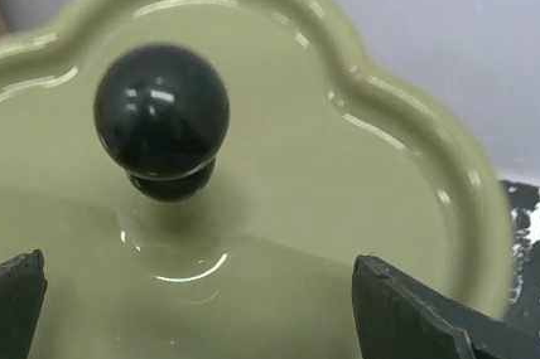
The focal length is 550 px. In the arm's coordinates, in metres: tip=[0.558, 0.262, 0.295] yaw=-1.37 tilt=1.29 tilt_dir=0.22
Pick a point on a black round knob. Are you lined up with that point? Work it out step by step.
Black round knob: at (162, 111)
Where the gripper would land if lowered straight down: (200, 286)
Gap right in the picture: about -0.001 m
Gap up in the picture: about 0.019 m
Picture right, in the arm's axes = (cos(yaw), sin(yaw)) = (cos(-1.37), sin(-1.37)) = (0.199, -0.980)
Picture up, in the arm's axes = (-sin(yaw), cos(yaw)) = (0.980, 0.199)
Move = gap right * picture right + gap up * picture up = -0.001 * (0.199, -0.980) + 0.019 * (0.980, 0.199) = (0.018, 0.005) m
Goal = tip + move = (0.558, 0.262) + (0.018, 0.005) = (0.576, 0.267) m
Distance to move = sqrt(0.018^2 + 0.005^2) = 0.019 m
Lined up (within 0.02 m)? 0.019 < 0.02, so yes
